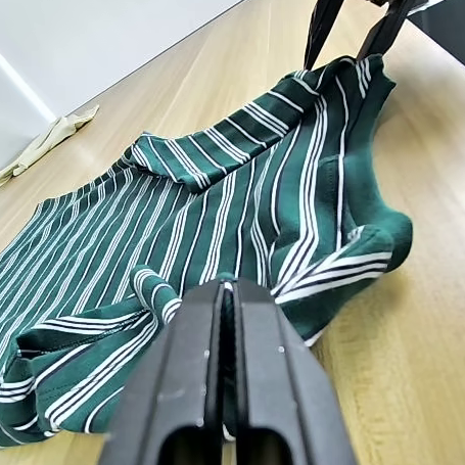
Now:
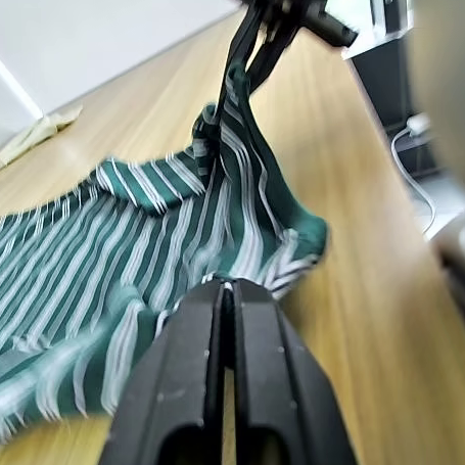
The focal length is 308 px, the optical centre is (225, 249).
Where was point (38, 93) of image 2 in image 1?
[52, 96]
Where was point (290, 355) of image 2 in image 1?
on the gripper
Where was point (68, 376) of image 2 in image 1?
hidden
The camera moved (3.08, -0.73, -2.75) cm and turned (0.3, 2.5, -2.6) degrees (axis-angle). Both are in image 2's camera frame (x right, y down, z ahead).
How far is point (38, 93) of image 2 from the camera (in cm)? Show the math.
In image 1: (52, 96)
Lens distortion: small
Without the rotation = (52, 96) rotated by (-0.3, -2.5, 2.6) degrees = (42, 86)
Disparity in y = 86 - 93 = -7 px, too small to triangulate
Depth by eye ~ 96.8 cm
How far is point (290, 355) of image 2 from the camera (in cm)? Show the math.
In image 1: it moves with the camera, so can't triangulate
Depth by eye ~ 6.4 cm
